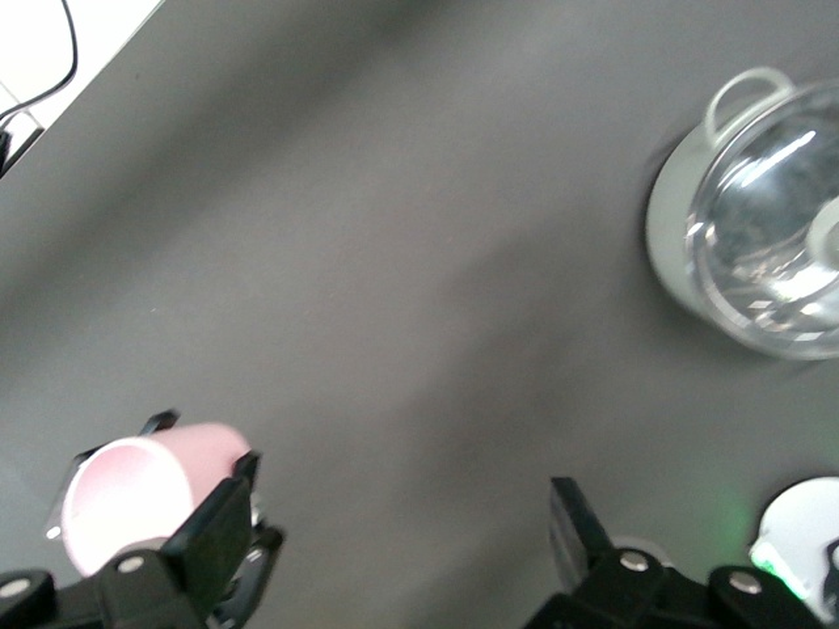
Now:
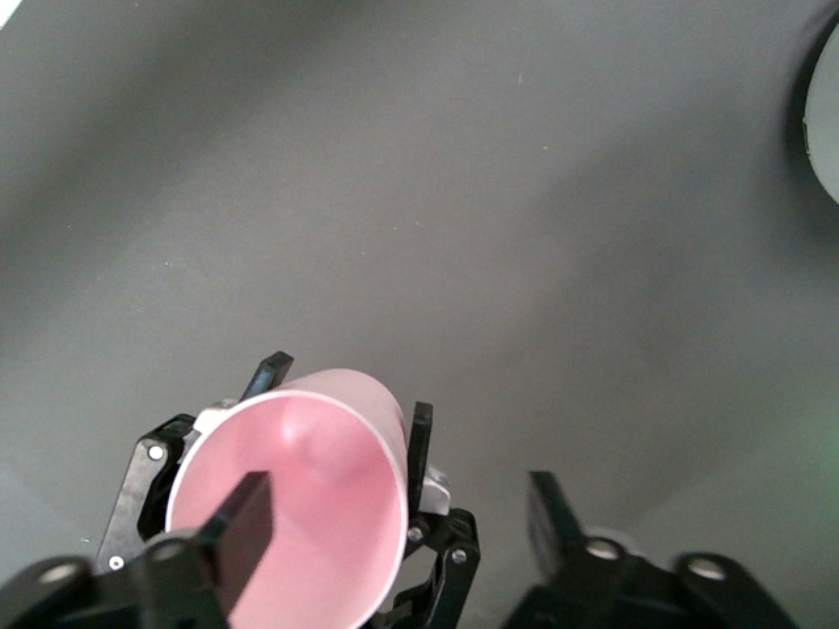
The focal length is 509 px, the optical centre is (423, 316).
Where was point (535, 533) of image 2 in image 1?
on the gripper
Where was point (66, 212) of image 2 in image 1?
[80, 265]
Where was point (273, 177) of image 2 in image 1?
[238, 249]
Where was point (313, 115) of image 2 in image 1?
[271, 205]
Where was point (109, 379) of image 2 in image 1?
[102, 398]
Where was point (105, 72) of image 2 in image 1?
[118, 165]
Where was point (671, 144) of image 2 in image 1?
[550, 243]
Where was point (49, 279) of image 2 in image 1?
[62, 316]
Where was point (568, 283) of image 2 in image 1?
[470, 348]
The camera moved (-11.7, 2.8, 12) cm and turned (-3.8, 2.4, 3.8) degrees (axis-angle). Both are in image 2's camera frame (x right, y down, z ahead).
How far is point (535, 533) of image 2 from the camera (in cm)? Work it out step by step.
In image 1: it moves with the camera, so can't triangulate
Depth ≈ 14.2 cm
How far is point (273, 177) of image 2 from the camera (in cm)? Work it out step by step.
In image 1: (238, 249)
Lens distortion: small
With the camera's turn undone = (238, 249) rotated by (3.8, -2.4, -3.8) degrees = (206, 226)
Shift in x = 206 − 273 = -67 px
Pixels from centre = 206 − 423 = -217 px
Depth = (focal length × move right − pixels from centre × move ahead) / shift = (509 × (-11.7) − (-217) × 12) / (-67) = (-5955.3 − (-2604)) / (-67) = -3351.3 / (-67) = 50.0 cm
